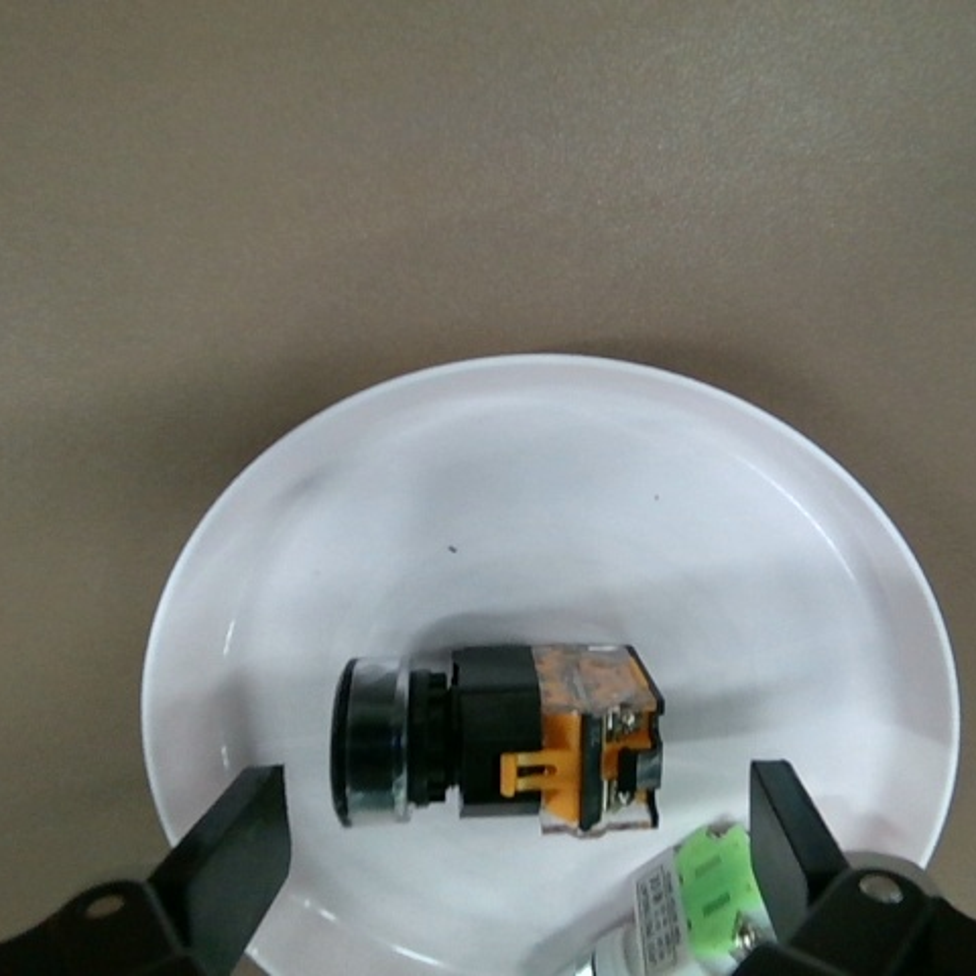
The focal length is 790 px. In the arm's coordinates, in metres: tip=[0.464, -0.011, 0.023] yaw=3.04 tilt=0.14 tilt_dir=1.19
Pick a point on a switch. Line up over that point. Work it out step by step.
Switch: pixel (505, 737)
Spot straight below the gripper: (517, 777)
Error right in the picture: about -0.002 m
Error up in the picture: about 0.012 m
Picture right, in the arm's axes = (cos(yaw), sin(yaw)) = (cos(3.04), sin(3.04)) = (-0.995, 0.101)
Picture up, in the arm's axes = (-sin(yaw), cos(yaw)) = (-0.101, -0.995)
Move = error right * picture right + error up * picture up = -0.002 * (-0.995, 0.101) + 0.012 * (-0.101, -0.995) = (0.001, -0.012) m
Goal = tip + move = (0.464, -0.011) + (0.001, -0.012) = (0.465, -0.023) m
Length of the move = sqrt(0.001^2 + (-0.012)^2) = 0.012 m
Lined up before moving (within 0.02 m)? 0.012 < 0.02, so yes
